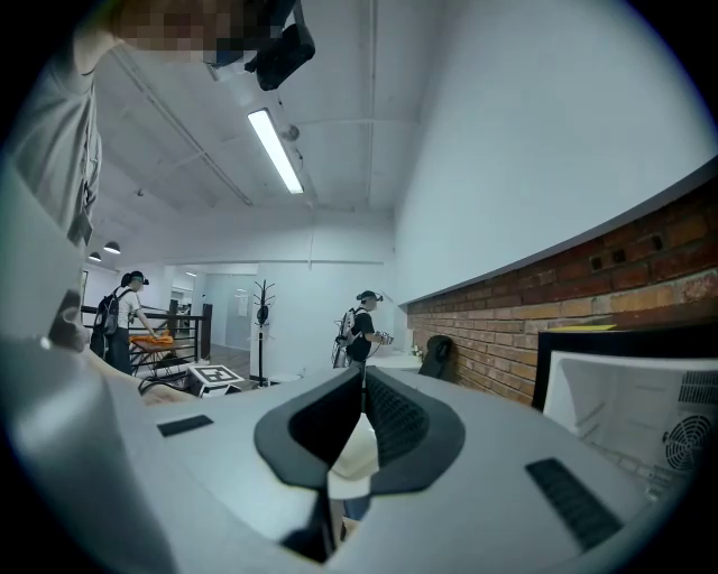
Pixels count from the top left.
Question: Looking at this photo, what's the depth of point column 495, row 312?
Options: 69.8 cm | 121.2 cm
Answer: 69.8 cm

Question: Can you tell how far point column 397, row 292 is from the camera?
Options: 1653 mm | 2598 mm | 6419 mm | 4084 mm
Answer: 2598 mm

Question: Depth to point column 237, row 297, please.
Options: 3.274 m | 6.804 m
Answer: 3.274 m

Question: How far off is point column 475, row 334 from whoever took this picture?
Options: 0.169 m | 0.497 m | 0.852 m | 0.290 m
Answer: 0.852 m

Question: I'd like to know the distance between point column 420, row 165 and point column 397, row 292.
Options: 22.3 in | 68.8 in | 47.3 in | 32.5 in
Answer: 68.8 in

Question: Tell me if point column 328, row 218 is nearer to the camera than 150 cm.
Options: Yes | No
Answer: No

